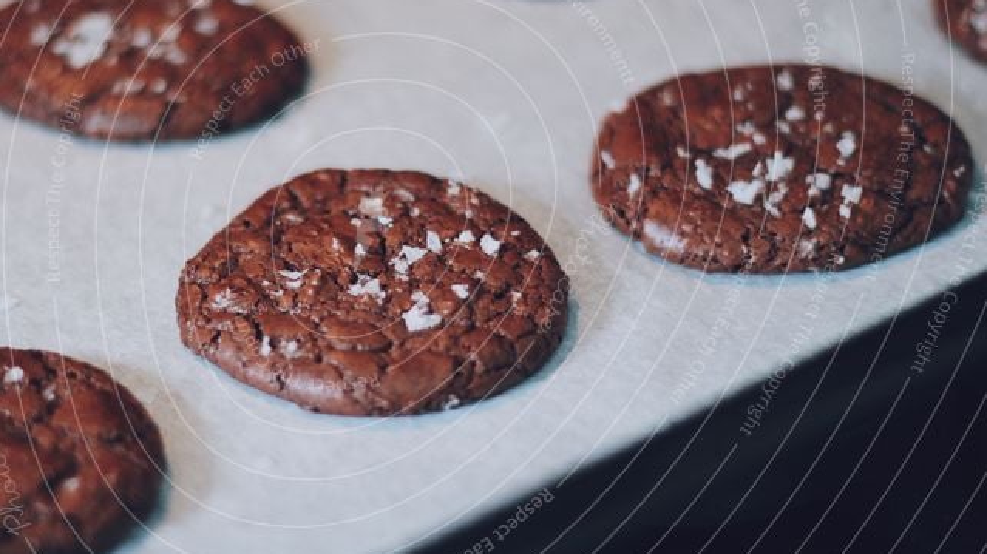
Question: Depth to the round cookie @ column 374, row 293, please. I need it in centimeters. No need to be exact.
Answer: 41 centimeters.

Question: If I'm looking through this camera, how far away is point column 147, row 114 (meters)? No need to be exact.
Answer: 0.44 meters.

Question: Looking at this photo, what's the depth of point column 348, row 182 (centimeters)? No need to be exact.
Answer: 43 centimeters.

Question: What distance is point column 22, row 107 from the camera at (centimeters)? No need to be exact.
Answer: 45 centimeters.

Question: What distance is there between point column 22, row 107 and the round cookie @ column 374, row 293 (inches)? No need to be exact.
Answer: 4 inches.

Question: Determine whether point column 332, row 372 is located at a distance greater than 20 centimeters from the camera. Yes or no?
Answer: Yes.

